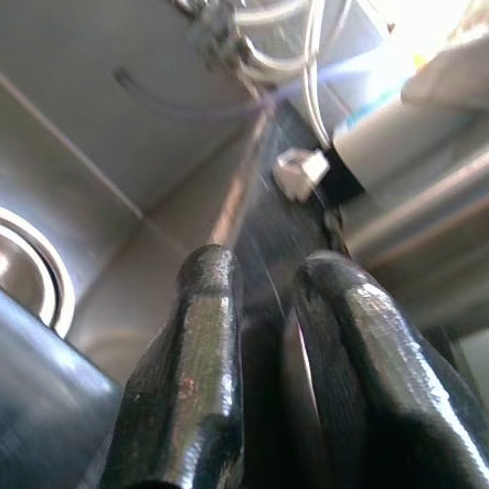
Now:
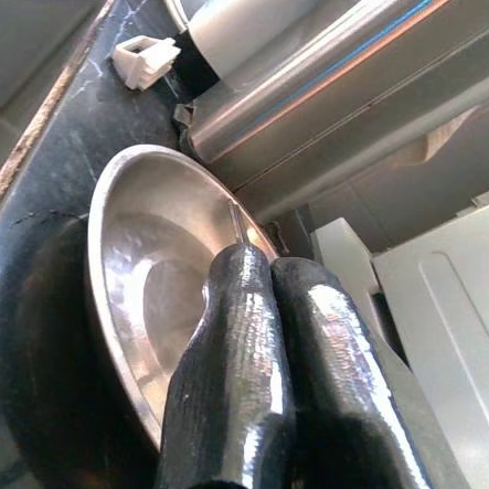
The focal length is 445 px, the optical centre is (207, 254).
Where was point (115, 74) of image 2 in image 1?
[276, 187]
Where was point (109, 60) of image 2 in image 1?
[271, 173]
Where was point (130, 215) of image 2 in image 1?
hidden
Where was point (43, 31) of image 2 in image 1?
[196, 148]
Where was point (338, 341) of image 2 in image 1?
on the gripper
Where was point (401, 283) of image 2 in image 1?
out of view
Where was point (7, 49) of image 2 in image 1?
[162, 163]
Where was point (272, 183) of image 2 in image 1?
[428, 293]
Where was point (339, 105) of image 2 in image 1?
out of view
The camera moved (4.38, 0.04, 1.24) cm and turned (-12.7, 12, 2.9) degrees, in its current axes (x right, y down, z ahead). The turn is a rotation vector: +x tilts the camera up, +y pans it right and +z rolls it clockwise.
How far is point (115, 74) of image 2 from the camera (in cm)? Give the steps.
Match in image 1: (276, 187)
Lens distortion: small
Without the rotation = (276, 187) rotated by (12.7, -12, -2.9) degrees = (177, 81)
Disparity in x = 177 − 115 = 62 px
Pixels from centre = 177 − 207 = -30 px
Depth = (focal length × move right − pixels from centre × move ahead) / disparity = (445 × 4.38 − (-30) × 1.24) / 62 = (1949.1 − (-37.2)) / 62 = 1986.3 / 62 = 32.0 cm
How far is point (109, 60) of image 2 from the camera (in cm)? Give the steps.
Match in image 1: (271, 173)
Lens distortion: small
Without the rotation = (271, 173) rotated by (12.7, -12, -2.9) degrees = (171, 65)
Disparity in x = 171 − 109 = 62 px
Pixels from centre = 171 − 207 = -36 px
Depth = (focal length × move right − pixels from centre × move ahead) / disparity = (445 × 4.38 − (-36) × 1.24) / 62 = (1949.1 − (-44.64)) / 62 = 1993.74 / 62 = 32.2 cm
